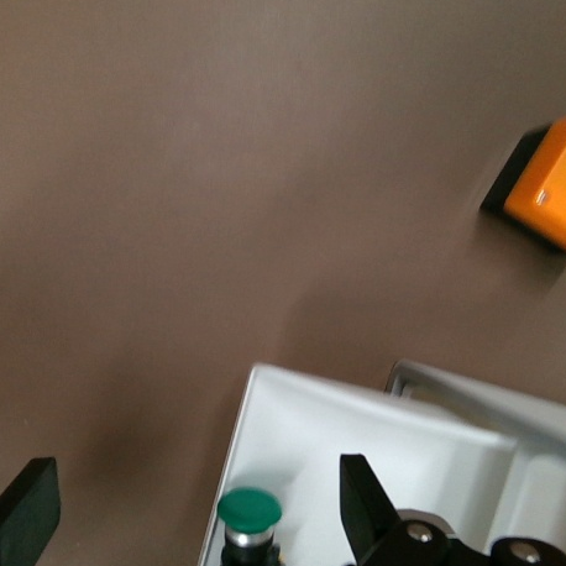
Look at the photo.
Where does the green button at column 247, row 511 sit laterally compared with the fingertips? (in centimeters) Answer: 2 centimeters right
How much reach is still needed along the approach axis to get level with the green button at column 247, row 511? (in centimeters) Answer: roughly 11 centimeters
